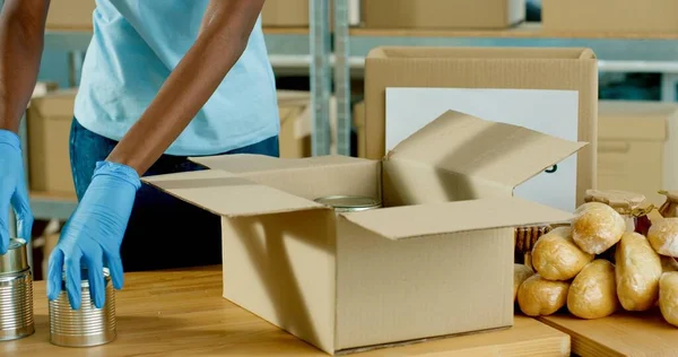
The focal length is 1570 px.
How long is the silver can lid seen at x=349, y=202 in meters? Just the number.
0.08
width of the crusty bread loaf seen at x=636, y=272 in meters? Just the number.
0.06
Does a 0.2 meters opening suffice to grasp the brown cardboard carton seen at x=485, y=77 across its width? (yes/no)
No.
What's the camera's distance to the crusty bread loaf seen at x=636, y=272 in meters? Just the number.
1.94
